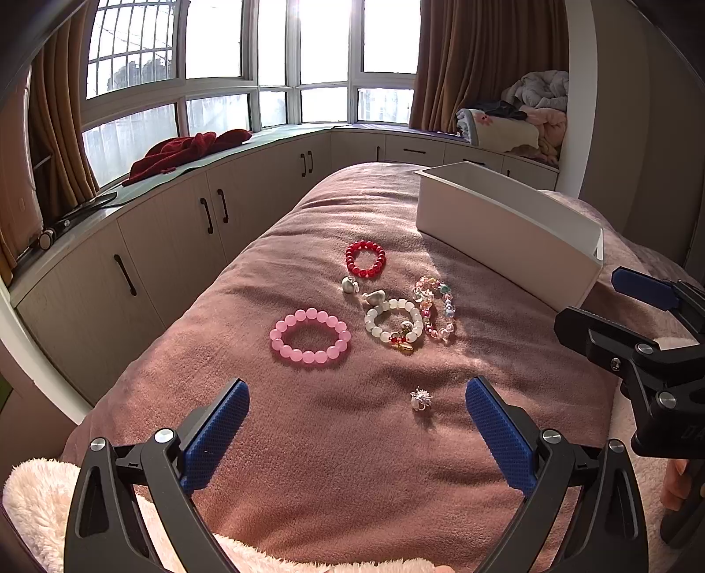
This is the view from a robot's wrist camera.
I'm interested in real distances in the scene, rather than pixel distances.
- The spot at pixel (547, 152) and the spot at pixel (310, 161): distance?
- Straight line: 143.6 centimeters.
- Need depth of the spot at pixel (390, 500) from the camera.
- About 15.9 centimeters.
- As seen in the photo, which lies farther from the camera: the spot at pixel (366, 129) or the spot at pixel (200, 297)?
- It would be the spot at pixel (366, 129).
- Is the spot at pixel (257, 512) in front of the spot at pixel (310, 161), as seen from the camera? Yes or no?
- Yes.
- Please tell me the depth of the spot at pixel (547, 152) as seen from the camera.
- Estimated at 114.4 centimeters.
